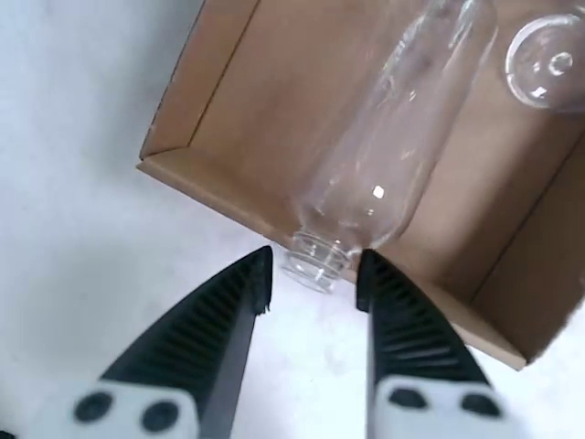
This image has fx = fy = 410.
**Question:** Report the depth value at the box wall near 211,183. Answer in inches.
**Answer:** I'd say 6.4 in.

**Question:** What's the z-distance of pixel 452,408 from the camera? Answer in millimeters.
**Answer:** 74 mm, roughly.

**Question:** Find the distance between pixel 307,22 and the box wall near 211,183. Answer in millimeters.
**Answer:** approx 85 mm

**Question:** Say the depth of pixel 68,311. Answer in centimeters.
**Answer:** The depth is 21.0 cm.

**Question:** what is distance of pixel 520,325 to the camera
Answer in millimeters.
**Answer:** 165 mm.

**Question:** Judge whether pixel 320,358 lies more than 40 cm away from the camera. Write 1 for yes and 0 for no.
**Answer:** 0

